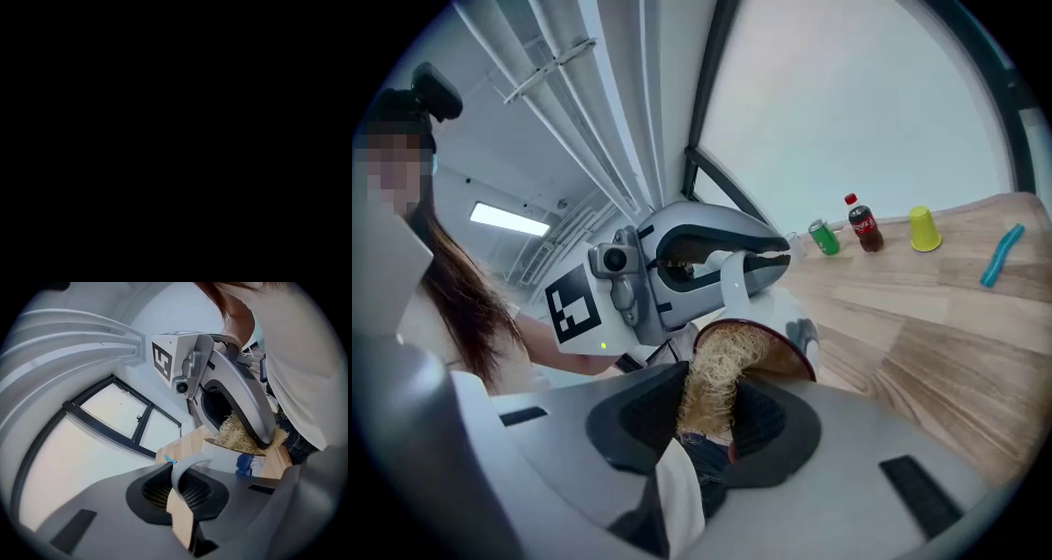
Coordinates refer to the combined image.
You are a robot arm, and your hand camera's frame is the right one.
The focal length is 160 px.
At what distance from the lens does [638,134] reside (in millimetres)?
960

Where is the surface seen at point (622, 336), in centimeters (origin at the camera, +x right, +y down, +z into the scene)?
(-6.0, 4.0, 11.3)

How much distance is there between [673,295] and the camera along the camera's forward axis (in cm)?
11.8

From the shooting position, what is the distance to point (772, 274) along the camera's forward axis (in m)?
0.10

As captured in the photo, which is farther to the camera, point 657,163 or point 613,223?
point 613,223

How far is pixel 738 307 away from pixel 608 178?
5.376 feet

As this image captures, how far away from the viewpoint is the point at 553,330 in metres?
0.10

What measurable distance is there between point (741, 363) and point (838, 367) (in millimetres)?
272

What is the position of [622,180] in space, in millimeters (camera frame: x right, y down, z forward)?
(-785, -993, 1372)

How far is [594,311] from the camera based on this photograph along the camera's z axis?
0.344 feet

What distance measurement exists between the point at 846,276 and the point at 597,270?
1.679 feet

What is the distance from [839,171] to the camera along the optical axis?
1.954 feet

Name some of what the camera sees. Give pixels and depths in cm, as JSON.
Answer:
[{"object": "straw-coloured fibre scrubber", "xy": [718, 367], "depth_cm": 9.2}, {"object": "white mug", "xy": [796, 339], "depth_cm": 7.4}]

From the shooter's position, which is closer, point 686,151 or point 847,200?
point 847,200

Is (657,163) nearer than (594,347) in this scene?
No

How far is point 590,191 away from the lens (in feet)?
7.64

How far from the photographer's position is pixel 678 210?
0.12 meters

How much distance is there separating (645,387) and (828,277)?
515 mm
